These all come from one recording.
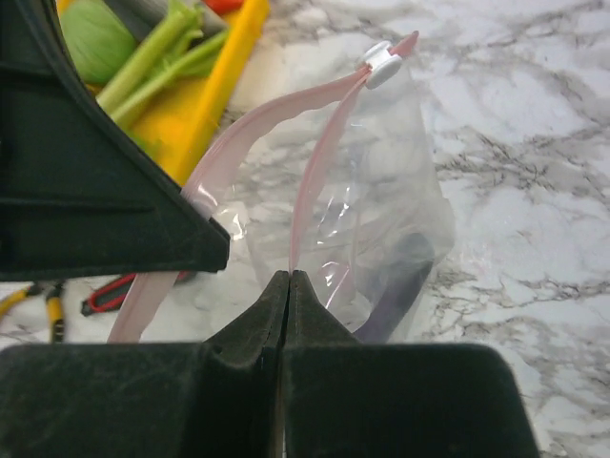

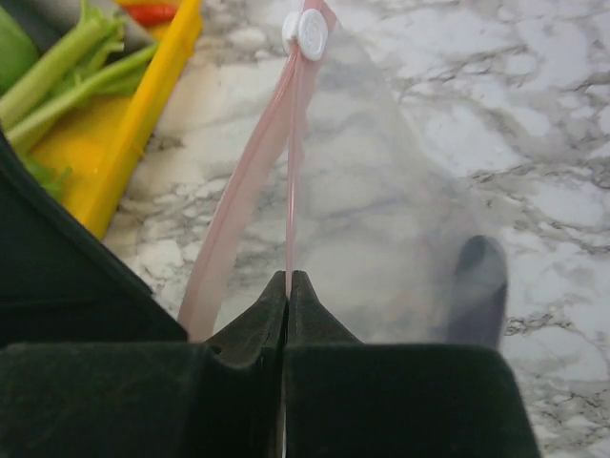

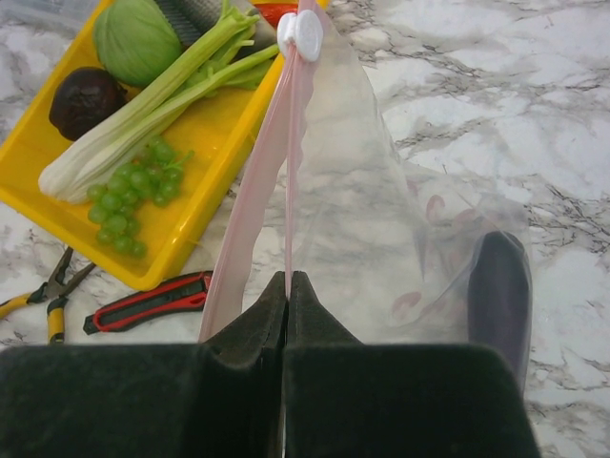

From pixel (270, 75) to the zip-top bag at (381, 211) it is 17.3 cm.
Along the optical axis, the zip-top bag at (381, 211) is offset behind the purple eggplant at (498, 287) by 5.3 cm.
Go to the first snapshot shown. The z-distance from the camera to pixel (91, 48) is 41.3 cm.
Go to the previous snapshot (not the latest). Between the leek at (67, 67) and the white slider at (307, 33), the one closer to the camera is the white slider.
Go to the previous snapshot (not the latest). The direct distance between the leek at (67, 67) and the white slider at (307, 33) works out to 33.1 cm.
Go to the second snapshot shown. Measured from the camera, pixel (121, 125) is 33.6 cm away.
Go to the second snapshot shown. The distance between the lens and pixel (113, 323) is 11.2 cm.
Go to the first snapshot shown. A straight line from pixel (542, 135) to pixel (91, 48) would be 50.3 cm long.
